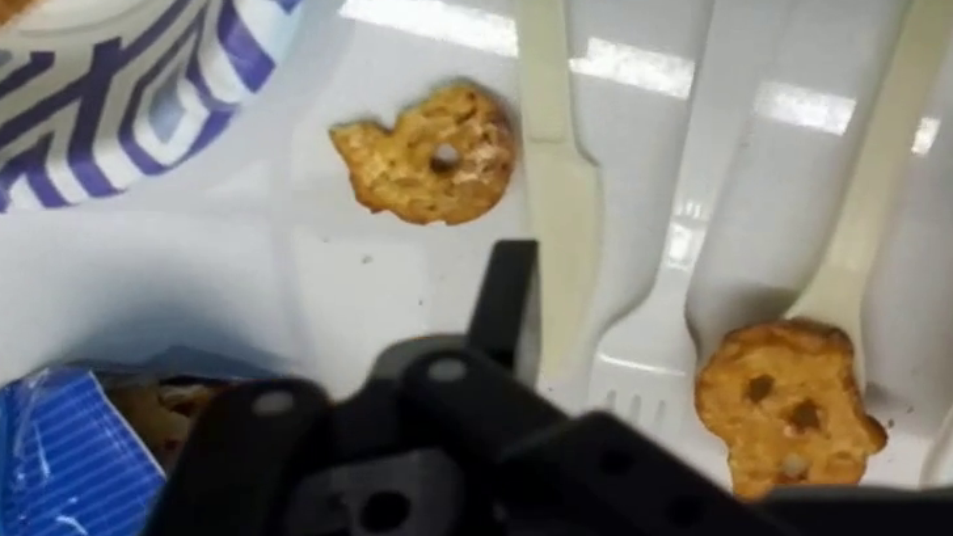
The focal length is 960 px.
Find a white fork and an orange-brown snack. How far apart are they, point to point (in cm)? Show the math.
White fork: pixel (644, 354), depth ~ 24.8 cm
Orange-brown snack: pixel (779, 400), depth ~ 24.1 cm
Gap across the image ~ 3.5 cm
Depth gap = 24.8 - 24.1 = 0.7 cm
Total distance = sqrt(gap across the image**2 + depth gap**2) = sqrt(3.5**2 + 0.7**2) = 3.6 cm
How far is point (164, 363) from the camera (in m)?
0.253
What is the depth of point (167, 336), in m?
0.249
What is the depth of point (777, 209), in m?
0.229
